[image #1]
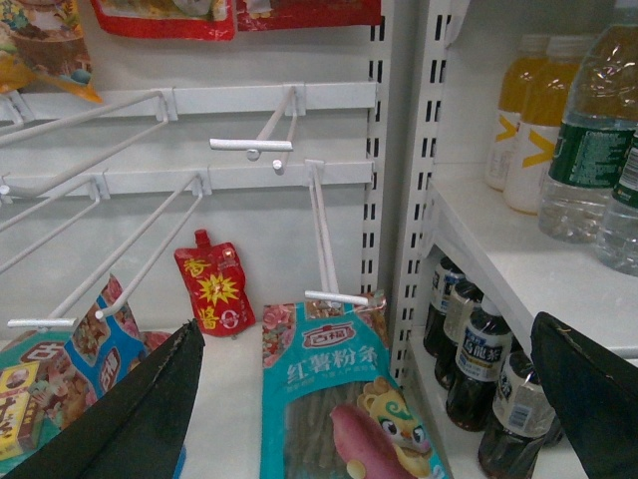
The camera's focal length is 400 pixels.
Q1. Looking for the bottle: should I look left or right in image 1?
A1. right

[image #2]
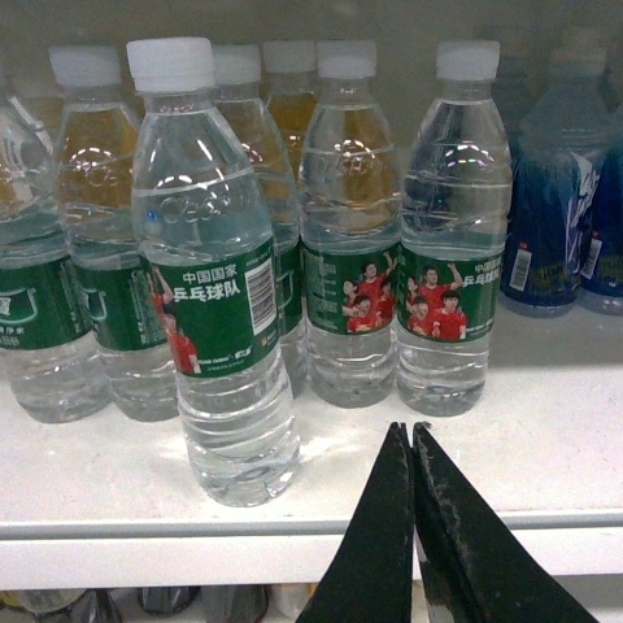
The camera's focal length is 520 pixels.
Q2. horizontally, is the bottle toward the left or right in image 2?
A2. left

